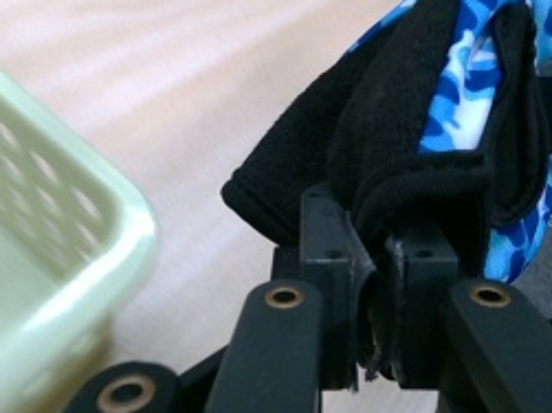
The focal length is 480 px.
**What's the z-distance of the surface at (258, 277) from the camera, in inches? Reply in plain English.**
Around 8.0 in.

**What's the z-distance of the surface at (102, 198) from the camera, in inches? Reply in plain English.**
Around 4.5 in.

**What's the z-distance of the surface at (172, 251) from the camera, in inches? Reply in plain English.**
Around 7.8 in.

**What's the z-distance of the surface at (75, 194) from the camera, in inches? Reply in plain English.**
Around 4.8 in.

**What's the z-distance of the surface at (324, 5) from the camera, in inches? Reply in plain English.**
Around 12.9 in.

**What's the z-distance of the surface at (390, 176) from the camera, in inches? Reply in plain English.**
Around 3.3 in.

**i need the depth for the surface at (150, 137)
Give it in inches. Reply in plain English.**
It's about 8.9 in away.

